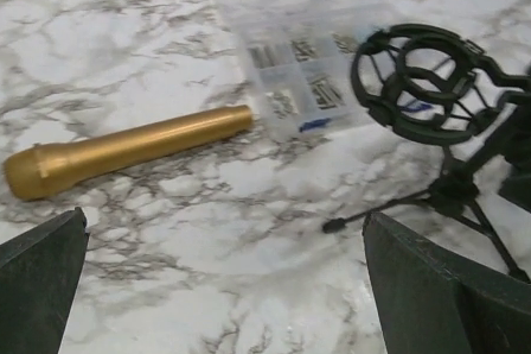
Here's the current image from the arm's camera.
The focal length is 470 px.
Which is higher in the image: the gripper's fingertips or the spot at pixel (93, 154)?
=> the spot at pixel (93, 154)
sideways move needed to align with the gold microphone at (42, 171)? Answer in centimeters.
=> 16.4 cm to the left
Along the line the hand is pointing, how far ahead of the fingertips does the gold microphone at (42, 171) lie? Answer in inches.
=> 6.6 in
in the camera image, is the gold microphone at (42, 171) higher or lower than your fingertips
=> higher
